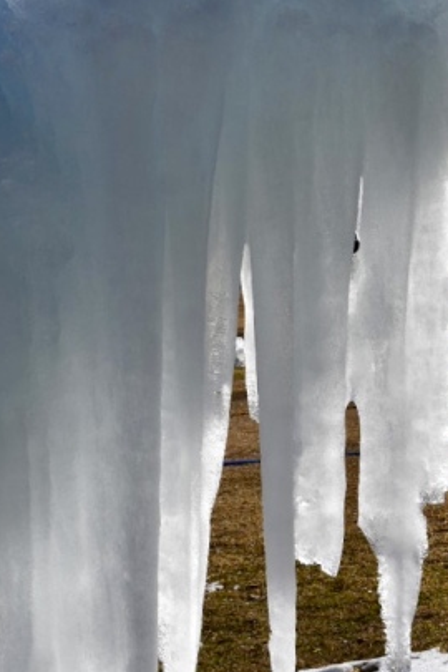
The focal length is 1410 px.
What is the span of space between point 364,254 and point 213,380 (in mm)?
327

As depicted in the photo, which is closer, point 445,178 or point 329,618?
point 445,178

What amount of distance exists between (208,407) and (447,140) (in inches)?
23.4

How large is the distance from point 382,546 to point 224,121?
823 mm

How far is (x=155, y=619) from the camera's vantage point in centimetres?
218

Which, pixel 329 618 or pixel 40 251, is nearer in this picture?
pixel 40 251

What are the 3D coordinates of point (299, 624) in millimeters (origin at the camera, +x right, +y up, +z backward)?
(394, -1498, -7424)

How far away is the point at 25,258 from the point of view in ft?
6.71

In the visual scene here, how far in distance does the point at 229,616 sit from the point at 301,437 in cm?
555

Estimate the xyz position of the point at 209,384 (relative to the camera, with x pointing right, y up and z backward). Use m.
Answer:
(-0.02, -0.08, -2.34)

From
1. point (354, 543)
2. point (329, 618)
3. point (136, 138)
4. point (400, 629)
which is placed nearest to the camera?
point (136, 138)

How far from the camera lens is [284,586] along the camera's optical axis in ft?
8.05

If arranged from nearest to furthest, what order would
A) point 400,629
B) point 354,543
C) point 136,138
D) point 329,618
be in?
point 136,138
point 400,629
point 329,618
point 354,543

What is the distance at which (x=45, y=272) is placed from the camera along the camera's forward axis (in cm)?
206

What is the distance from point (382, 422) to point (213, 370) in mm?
294

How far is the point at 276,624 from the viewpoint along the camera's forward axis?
8.34ft

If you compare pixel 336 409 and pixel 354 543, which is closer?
pixel 336 409

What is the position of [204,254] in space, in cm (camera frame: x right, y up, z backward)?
(-3, 12, -214)

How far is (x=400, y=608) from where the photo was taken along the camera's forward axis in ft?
8.33

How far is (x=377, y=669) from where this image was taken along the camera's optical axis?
259 inches

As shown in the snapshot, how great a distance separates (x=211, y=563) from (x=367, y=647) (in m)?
2.02

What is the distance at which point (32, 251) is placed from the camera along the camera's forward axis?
80.4 inches

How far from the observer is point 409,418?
7.71 ft
